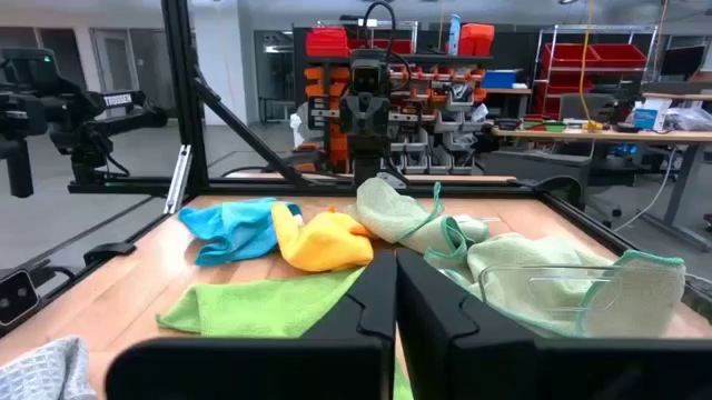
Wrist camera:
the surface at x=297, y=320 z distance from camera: 0.35m
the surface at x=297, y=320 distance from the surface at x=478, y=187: 0.54m
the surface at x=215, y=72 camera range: 4.98m
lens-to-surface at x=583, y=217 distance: 0.62m
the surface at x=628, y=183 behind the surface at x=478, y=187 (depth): 1.96m
